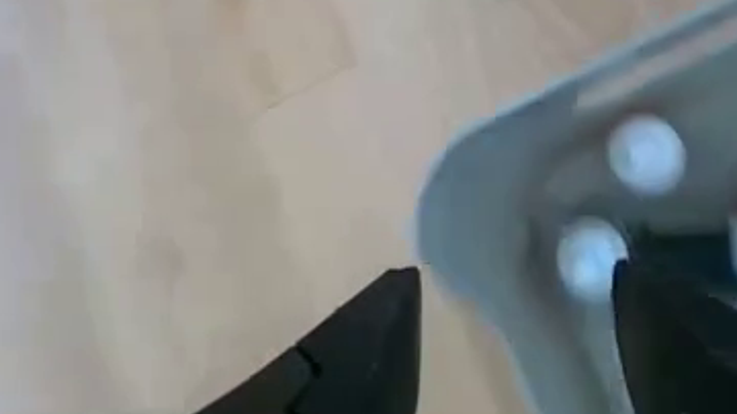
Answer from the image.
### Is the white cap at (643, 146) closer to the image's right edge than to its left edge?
Yes.

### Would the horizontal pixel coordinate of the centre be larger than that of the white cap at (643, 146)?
No.

